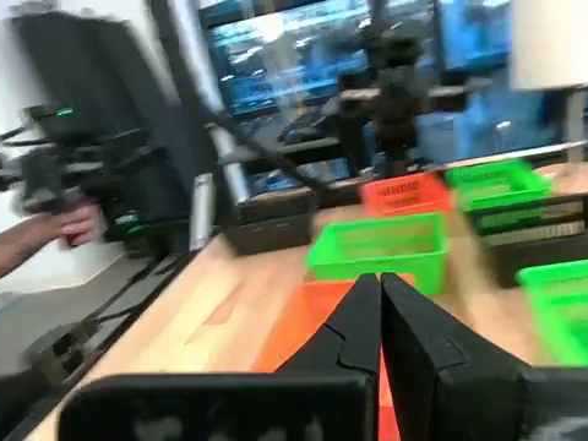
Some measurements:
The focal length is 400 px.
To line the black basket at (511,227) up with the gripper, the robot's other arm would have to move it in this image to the left.
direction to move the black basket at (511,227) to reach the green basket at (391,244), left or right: left
